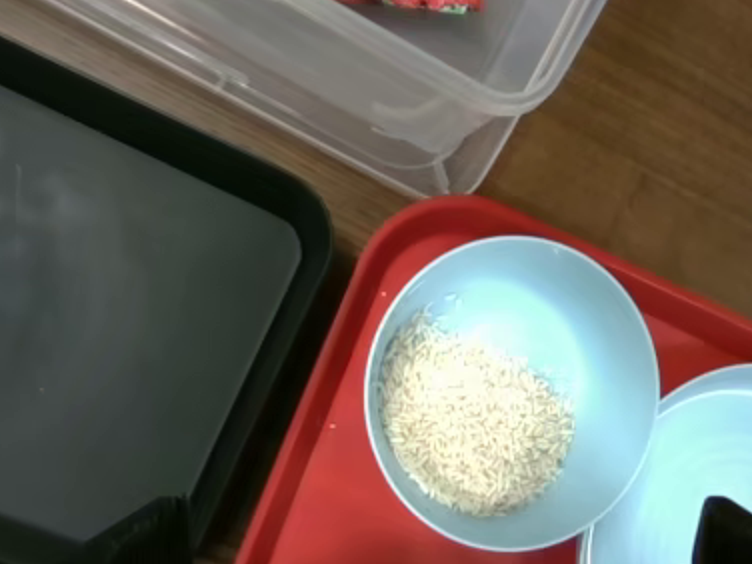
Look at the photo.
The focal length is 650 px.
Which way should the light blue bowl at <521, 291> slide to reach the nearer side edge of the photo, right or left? right
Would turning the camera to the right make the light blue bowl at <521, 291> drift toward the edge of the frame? no
